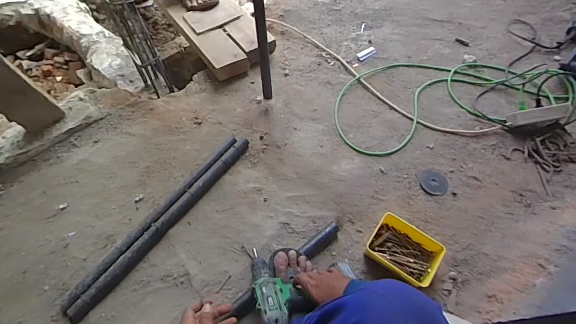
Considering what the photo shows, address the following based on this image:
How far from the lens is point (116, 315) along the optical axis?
2.537ft

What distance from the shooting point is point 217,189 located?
933 millimetres

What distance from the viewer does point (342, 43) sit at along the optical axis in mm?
1204

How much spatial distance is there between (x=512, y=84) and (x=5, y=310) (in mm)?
1512

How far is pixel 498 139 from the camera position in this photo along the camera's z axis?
1002 millimetres

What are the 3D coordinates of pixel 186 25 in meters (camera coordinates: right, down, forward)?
(-0.358, -0.482, 1.194)

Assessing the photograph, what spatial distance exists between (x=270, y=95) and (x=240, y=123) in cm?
12.7

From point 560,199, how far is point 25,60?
2.211m

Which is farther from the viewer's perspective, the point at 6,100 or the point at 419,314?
the point at 6,100

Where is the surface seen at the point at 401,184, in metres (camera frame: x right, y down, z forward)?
(0.312, 0.062, 0.930)

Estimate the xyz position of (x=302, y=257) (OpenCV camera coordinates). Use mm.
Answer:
(34, 226, 797)

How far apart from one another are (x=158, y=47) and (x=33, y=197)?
3.379 ft

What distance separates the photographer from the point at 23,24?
159.7cm

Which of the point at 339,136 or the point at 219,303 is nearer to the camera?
the point at 219,303

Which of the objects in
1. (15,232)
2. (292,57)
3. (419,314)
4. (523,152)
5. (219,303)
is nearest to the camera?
(419,314)

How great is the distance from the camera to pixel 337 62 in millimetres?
1152

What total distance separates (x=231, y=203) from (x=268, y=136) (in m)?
0.233

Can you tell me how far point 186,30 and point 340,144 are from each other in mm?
672

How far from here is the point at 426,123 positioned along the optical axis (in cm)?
103.4

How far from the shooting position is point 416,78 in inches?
43.90

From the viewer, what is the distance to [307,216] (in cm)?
89.7

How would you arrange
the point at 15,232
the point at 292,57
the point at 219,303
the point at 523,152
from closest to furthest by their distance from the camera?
the point at 219,303 < the point at 15,232 < the point at 523,152 < the point at 292,57

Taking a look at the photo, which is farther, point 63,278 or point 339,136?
point 339,136
